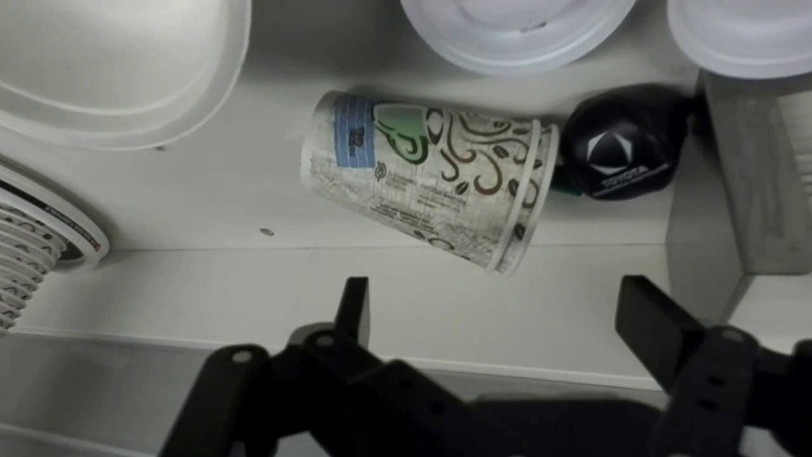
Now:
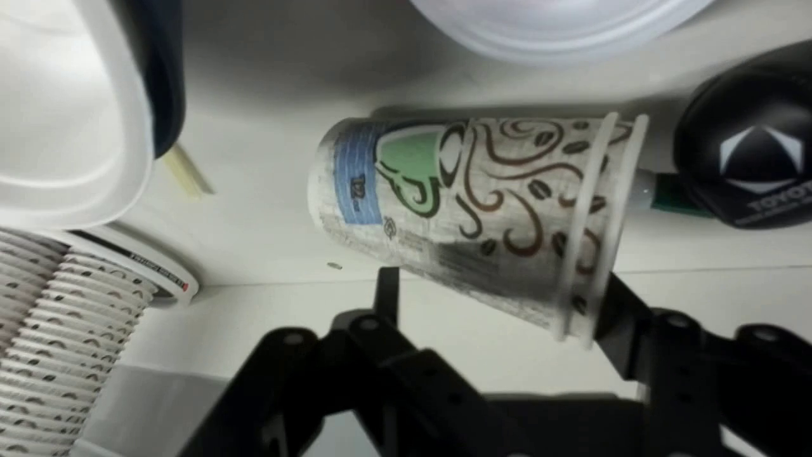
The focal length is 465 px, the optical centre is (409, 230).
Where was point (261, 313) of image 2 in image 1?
[176, 280]
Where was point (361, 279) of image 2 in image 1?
[289, 247]
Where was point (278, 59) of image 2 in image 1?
[273, 38]
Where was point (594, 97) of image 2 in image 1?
[511, 103]
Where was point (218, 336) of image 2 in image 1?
[129, 299]
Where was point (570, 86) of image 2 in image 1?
[497, 93]
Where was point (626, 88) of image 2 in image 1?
[533, 99]
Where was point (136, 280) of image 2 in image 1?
[46, 235]
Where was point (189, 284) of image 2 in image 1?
[101, 245]
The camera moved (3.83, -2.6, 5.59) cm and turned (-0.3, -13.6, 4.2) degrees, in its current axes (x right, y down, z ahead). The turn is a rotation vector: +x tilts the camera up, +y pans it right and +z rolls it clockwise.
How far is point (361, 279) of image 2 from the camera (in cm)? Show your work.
In image 1: (289, 247)
Lens distortion: small
Without the rotation = (289, 247) rotated by (0.3, 13.6, -4.2) degrees = (403, 249)
Disparity in x = 403 - 361 = 42 px
Pixels from centre = 403 - 409 = -6 px
Depth = (focal length × move right - pixels from centre × move ahead) / disparity = (465 × 3.83 - (-6) × 5.59) / 42 = (1780.95 - (-33.54)) / 42 = 1814.49 / 42 = 43.2 cm
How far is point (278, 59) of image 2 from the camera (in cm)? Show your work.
In image 1: (273, 38)
Lens distortion: small
Without the rotation = (273, 38) rotated by (0.3, 13.6, -4.2) degrees = (374, 49)
Disparity in x = 374 - 278 = 96 px
Pixels from centre = 374 - 409 = -35 px
Depth = (focal length × move right - pixels from centre × move ahead) / disparity = (465 × 3.83 - (-35) × 5.59) / 96 = (1780.95 - (-195.65)) / 96 = 1976.6 / 96 = 20.6 cm
